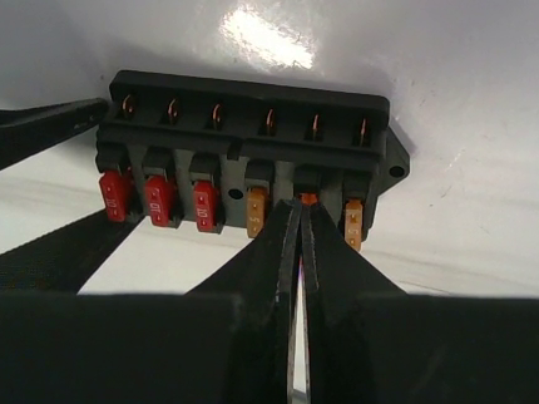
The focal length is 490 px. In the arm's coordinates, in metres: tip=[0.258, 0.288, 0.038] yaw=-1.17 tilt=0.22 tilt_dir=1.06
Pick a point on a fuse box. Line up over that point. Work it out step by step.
Fuse box: pixel (243, 142)
Spot straight below the gripper: (295, 189)
Error right in the picture: about -0.017 m
Error up in the picture: about 0.013 m
Picture right, in the arm's axes = (cos(yaw), sin(yaw)) = (cos(-1.17), sin(-1.17)) = (0.390, -0.921)
Picture up, in the arm's axes = (-sin(yaw), cos(yaw)) = (0.921, 0.390)
Move = error right * picture right + error up * picture up = -0.017 * (0.390, -0.921) + 0.013 * (0.921, 0.390) = (0.005, 0.021) m
Goal = tip + move = (0.258, 0.288) + (0.005, 0.021) = (0.263, 0.309) m
Distance to move = sqrt(0.005^2 + 0.021^2) = 0.022 m
Already lined up (within 0.02 m)? 0.022 >= 0.02, so no
